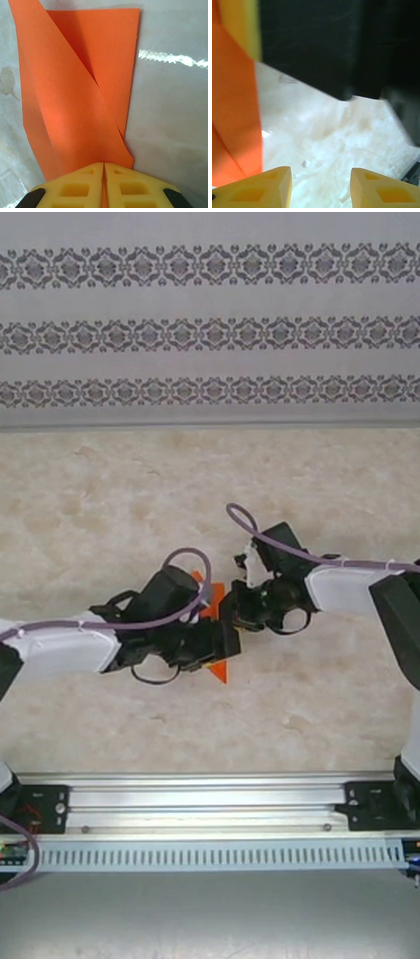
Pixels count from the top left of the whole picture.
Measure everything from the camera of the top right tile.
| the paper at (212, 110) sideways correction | 5.4 centimetres left. |
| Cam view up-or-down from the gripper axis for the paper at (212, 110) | Up. |
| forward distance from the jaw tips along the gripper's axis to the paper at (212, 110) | 1.3 centimetres. |
